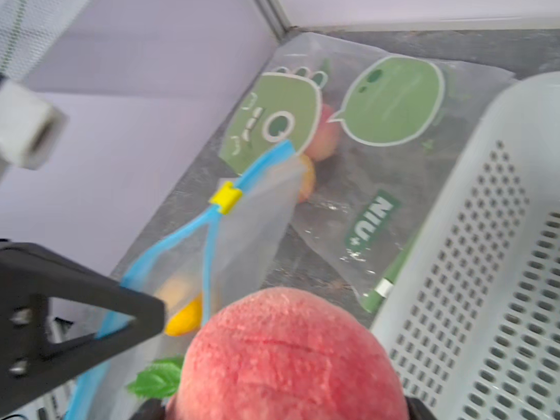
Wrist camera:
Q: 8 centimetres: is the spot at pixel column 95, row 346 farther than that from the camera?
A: Yep
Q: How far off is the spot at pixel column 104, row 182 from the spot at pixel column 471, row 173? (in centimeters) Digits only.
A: 60.3
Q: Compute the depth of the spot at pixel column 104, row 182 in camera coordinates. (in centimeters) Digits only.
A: 63.8
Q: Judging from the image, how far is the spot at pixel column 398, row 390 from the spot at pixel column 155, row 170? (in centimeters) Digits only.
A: 67.7
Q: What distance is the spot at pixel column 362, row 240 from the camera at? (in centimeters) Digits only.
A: 35.6
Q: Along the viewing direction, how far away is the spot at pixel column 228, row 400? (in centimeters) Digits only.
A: 7.3
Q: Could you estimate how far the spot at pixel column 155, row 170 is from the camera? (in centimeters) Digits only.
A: 68.8
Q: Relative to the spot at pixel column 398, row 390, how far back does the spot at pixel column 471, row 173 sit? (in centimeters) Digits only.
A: 17.3
